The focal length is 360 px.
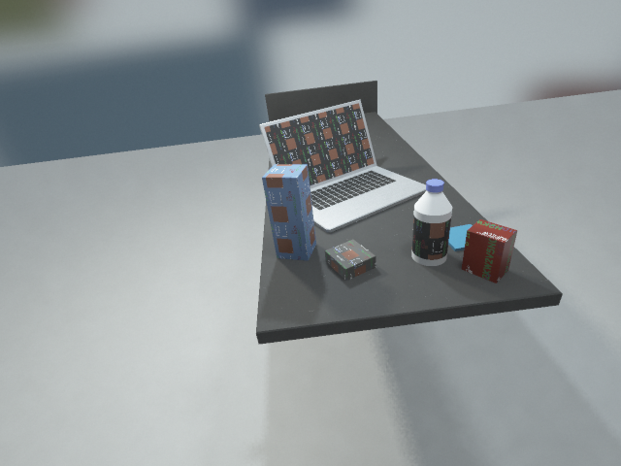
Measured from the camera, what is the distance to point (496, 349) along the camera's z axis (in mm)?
1609

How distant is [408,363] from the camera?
159.6cm

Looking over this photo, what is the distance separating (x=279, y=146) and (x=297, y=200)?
358 mm

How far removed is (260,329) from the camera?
60.3 centimetres

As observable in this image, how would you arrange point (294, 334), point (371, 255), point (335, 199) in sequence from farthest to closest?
1. point (335, 199)
2. point (371, 255)
3. point (294, 334)

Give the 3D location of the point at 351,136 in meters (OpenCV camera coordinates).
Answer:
(0.126, -0.294, 1.091)

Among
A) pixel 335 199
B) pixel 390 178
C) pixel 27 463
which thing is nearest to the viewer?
pixel 335 199

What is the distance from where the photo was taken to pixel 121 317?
2.056 m

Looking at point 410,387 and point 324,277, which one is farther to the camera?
point 410,387

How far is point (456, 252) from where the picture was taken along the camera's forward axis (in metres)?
0.728

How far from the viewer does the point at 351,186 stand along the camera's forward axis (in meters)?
1.023

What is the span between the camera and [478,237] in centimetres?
62.4

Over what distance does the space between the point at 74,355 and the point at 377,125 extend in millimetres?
1893

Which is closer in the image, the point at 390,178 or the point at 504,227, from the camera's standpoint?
the point at 504,227

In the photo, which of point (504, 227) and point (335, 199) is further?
point (335, 199)

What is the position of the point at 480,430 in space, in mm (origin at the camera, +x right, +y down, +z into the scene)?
(627, 728, 1318)

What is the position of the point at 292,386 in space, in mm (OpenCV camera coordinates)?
(-78, 669, 1556)

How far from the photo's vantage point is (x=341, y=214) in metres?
0.893

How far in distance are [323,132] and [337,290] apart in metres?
0.553

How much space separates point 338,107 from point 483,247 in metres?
0.633

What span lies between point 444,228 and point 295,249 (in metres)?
0.297

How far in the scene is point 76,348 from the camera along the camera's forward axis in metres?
1.890

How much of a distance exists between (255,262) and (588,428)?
1.827 meters
